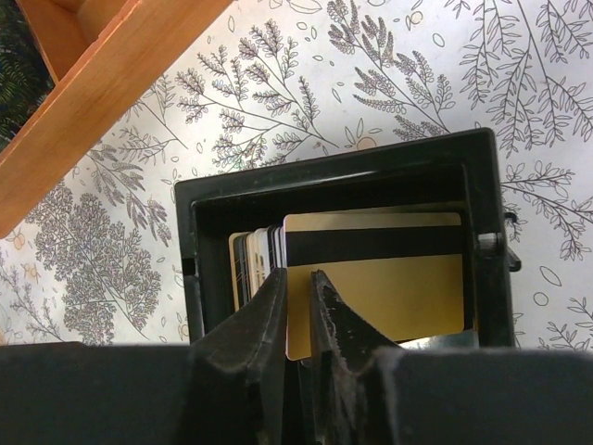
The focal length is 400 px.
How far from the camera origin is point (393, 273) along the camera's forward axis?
0.453ft

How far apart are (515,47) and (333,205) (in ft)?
0.38

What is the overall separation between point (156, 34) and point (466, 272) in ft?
0.69

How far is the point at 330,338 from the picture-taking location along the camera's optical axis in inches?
3.19

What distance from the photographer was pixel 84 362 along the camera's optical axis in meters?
0.03

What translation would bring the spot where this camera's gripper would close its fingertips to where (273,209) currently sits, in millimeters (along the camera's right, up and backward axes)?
(-10, 25, -16)

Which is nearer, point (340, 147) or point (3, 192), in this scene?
point (340, 147)

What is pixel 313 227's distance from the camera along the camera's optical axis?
139mm

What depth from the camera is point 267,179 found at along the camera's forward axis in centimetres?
14.8

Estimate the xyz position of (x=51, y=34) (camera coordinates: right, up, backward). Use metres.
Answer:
(-0.155, 0.119, -0.254)

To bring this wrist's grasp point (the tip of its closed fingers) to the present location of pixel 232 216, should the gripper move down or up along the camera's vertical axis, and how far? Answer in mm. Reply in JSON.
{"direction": "up", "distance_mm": 23}

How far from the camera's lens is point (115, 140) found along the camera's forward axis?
283mm

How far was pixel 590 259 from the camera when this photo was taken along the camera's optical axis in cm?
17.1

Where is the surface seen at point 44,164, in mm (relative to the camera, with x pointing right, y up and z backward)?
(-177, 41, -282)

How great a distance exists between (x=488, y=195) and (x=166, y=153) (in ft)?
0.68

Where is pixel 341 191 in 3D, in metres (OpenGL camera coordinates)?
(0.016, 0.011, -0.144)

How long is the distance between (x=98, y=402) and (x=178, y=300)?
24.6 cm

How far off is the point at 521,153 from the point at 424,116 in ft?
0.16

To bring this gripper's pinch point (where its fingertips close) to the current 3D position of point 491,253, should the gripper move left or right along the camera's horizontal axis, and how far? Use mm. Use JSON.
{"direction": "right", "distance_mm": 59}

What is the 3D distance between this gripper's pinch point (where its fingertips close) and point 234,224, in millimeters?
42

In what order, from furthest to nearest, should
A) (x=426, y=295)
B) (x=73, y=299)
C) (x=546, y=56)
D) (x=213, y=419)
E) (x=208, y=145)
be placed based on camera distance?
(x=73, y=299)
(x=208, y=145)
(x=546, y=56)
(x=426, y=295)
(x=213, y=419)

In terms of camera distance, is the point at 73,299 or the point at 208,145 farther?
the point at 73,299

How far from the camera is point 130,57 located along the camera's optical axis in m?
0.24

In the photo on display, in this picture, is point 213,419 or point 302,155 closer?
point 213,419

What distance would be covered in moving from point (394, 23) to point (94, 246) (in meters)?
0.25

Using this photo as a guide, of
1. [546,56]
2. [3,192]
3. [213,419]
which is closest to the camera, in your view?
[213,419]

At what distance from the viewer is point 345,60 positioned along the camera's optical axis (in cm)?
21.4
